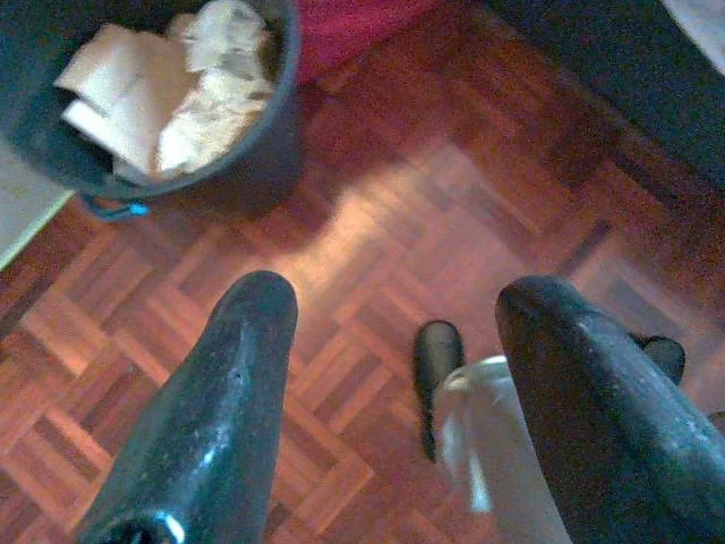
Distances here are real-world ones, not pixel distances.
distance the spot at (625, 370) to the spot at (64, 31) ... 0.608 m
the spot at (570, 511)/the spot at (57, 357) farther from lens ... the spot at (57, 357)
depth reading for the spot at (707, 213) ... 0.644 m
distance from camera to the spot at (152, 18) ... 0.535 m
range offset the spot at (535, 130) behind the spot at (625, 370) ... 0.599 m
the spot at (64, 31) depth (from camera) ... 0.481 m
